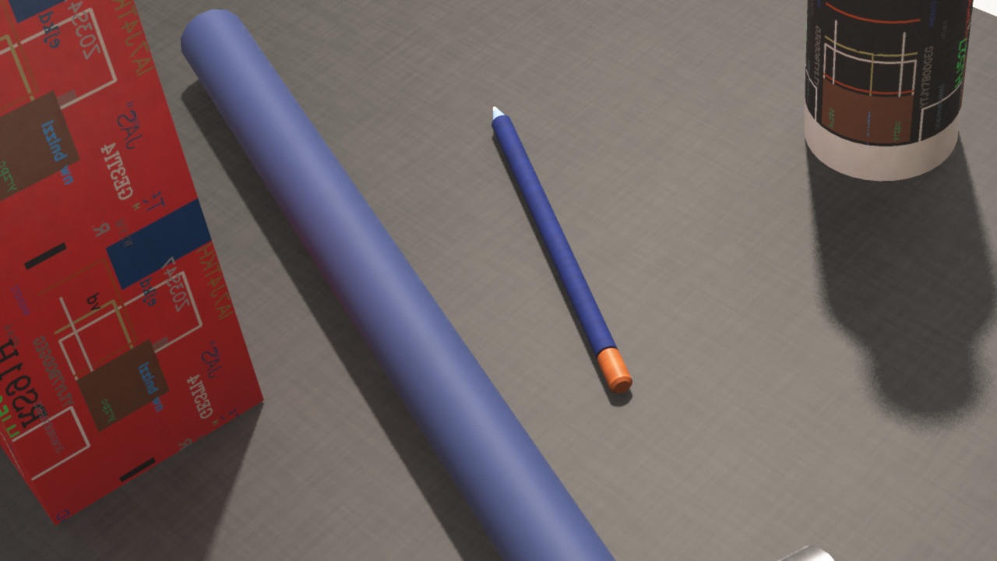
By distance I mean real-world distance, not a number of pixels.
1. What's the length of the vector from pixel (817, 170) to pixel (139, 305)? Use a full sentence.
Pixel (817, 170) and pixel (139, 305) sit about 228 millimeters from each other.
2. distance pixel (185, 379) and the pen near (562, 255)
Use a full sentence.
Going straight from pixel (185, 379) to the pen near (562, 255) covers 124 millimeters.
3. At what distance from the camera does the pen near (562, 255) appear? Use a full sentence.
The picture puts the pen near (562, 255) at a depth of 525 millimeters.
4. Is pixel (683, 548) at less than 240 millimeters from the camera?
No.
5. I'd like the distance from the camera to pixel (342, 248). Use a full sentence.
The depth at pixel (342, 248) is 513 millimeters.
6. Is the separation between pixel (817, 170) and the camera under 430 millimeters?
No.
7. Pixel (185, 379) — depth? Use a full sentence.
The range from the camera to pixel (185, 379) is 480 millimeters.
8. Pixel (29, 512) closer than pixel (153, 108)?
No.
